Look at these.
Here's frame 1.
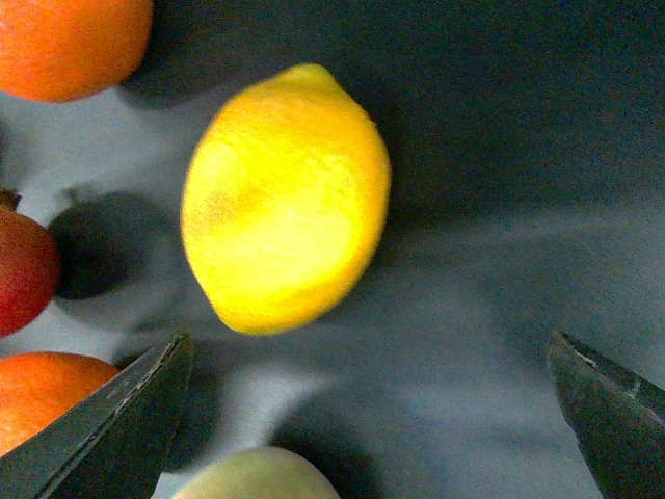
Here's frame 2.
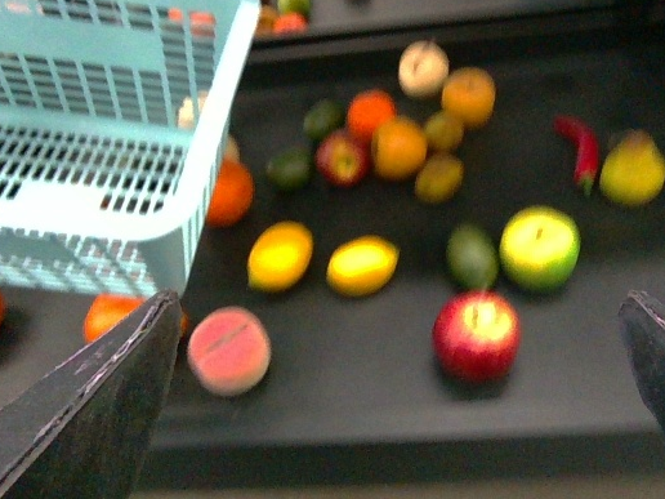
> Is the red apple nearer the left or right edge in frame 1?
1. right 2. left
2
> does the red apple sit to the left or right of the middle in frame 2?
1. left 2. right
2
